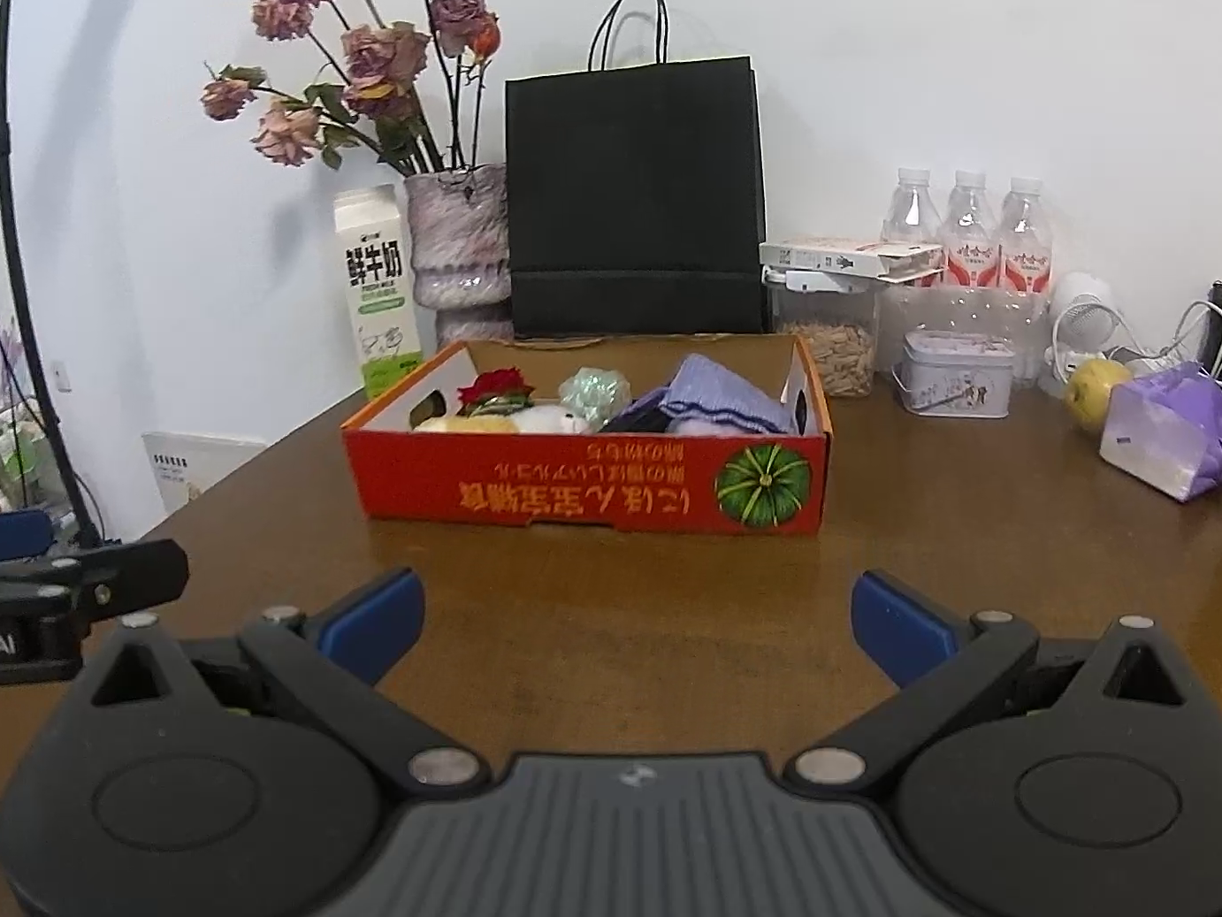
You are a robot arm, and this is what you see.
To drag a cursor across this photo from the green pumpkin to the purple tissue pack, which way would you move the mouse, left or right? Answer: right
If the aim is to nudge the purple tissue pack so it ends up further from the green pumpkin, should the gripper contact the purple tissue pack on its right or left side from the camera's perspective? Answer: left
